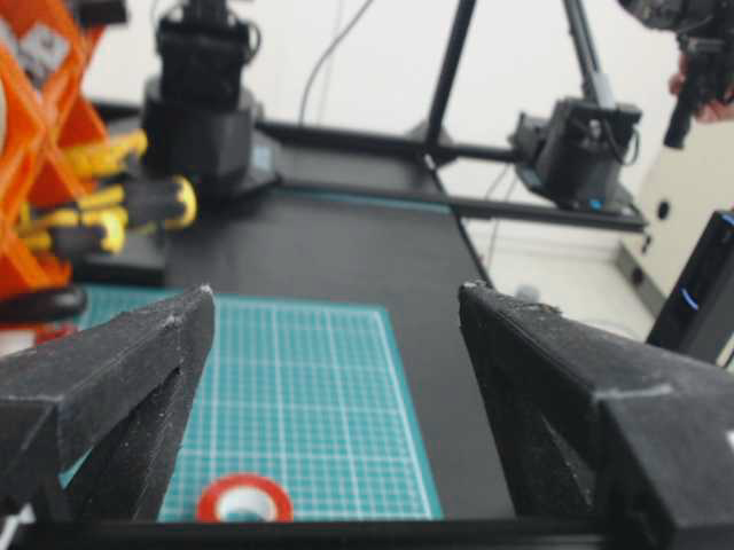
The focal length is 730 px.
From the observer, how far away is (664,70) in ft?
7.133

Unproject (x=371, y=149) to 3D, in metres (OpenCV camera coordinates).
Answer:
(0.025, -0.168, 1.017)

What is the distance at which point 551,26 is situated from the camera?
201.0cm

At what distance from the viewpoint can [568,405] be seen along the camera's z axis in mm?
110

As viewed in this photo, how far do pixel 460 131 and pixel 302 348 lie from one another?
5.362 feet

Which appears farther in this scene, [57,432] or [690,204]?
[690,204]

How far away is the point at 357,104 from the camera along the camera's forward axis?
6.849 feet

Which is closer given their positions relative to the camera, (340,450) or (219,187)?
(340,450)

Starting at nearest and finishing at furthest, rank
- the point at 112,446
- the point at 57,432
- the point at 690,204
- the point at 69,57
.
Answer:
the point at 57,432 → the point at 112,446 → the point at 69,57 → the point at 690,204

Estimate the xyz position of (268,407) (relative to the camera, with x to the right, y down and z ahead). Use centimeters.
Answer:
(-6.5, 10.5, 56.0)

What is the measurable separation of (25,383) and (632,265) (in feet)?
8.190

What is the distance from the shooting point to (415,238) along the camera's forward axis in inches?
32.55

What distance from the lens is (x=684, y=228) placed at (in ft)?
7.092

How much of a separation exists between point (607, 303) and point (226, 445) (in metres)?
1.968

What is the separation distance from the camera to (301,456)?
1.723 feet

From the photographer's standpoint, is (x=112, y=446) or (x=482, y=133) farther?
(x=482, y=133)

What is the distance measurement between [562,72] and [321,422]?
5.879ft

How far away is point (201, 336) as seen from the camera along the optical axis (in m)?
0.151

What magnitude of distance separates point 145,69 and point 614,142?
4.332 feet

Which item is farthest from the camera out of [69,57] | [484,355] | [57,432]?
[69,57]

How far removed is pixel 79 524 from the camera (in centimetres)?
9.4

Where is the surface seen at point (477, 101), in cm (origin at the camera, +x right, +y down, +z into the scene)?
(35.9, -48.7, 210.3)

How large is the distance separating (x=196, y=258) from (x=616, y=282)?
6.509 ft
